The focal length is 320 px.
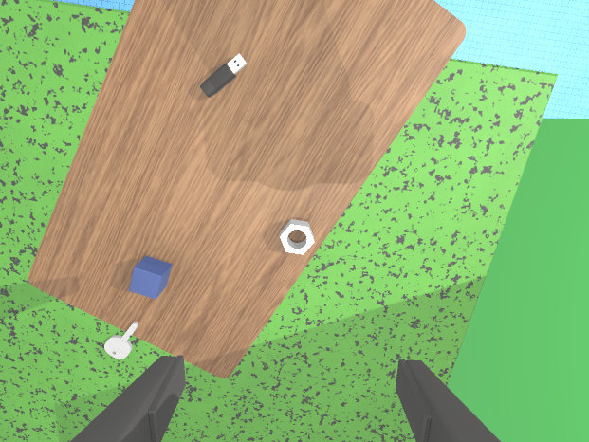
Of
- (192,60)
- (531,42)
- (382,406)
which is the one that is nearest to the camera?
(192,60)

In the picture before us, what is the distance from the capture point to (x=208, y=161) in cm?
26.4

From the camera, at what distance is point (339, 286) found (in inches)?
11.73

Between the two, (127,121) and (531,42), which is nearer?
(127,121)

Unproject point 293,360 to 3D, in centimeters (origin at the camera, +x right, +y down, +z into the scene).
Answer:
(-0.1, 14.2, 32.6)

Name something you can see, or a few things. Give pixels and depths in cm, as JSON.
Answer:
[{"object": "nut", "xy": [293, 245], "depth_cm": 27.8}, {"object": "plug", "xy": [222, 76], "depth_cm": 23.3}, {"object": "block", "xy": [150, 277], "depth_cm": 27.2}, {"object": "key", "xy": [120, 343], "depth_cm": 32.0}]

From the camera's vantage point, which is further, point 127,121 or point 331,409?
point 331,409

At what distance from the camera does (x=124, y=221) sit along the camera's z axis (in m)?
0.283

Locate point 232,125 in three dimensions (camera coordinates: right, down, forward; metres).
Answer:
(-0.049, -0.076, 0.255)

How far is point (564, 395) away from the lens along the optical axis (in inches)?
22.04

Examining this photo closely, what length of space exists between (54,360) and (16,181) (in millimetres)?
189

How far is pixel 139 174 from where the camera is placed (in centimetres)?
26.9

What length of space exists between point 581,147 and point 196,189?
0.701 meters

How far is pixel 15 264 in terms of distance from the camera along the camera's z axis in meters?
0.299

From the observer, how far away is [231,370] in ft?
1.085

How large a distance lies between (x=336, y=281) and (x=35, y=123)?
0.284m

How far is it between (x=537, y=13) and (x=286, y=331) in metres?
0.931

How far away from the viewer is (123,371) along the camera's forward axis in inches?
13.19
